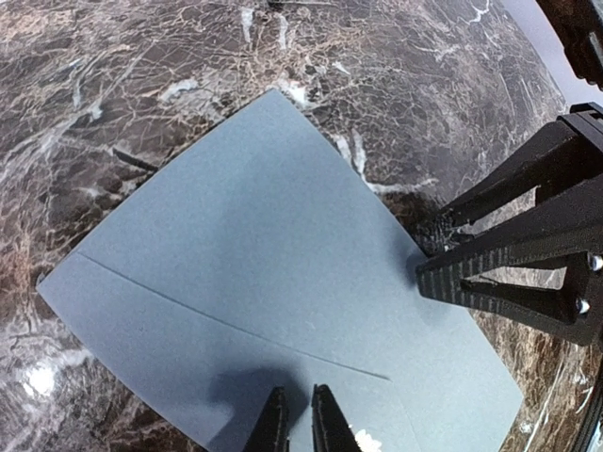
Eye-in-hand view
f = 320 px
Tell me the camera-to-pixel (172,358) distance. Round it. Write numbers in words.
Nine centimetres.
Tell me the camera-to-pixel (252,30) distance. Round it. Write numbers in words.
Twelve centimetres.
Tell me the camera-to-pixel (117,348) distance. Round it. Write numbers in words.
Eight centimetres.
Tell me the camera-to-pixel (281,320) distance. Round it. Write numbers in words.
Ten centimetres.
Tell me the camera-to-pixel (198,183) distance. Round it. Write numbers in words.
Ten centimetres.
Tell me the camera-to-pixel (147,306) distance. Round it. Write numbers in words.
Nine centimetres.
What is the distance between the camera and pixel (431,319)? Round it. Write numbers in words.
Twelve centimetres.
